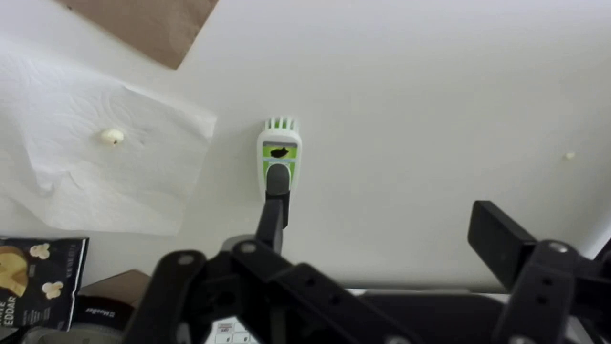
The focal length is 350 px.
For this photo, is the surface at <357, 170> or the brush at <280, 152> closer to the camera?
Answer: The brush at <280, 152> is the nearer one.
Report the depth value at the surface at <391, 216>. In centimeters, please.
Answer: Somewhere near 41.2 centimeters.
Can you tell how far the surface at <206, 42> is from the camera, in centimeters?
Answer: The camera is 26.7 centimeters from the surface at <206, 42>.
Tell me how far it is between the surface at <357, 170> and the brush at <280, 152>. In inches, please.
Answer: Close to 3.7 inches.
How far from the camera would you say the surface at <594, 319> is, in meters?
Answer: Around 0.114 meters.
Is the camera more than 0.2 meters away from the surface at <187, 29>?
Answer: yes
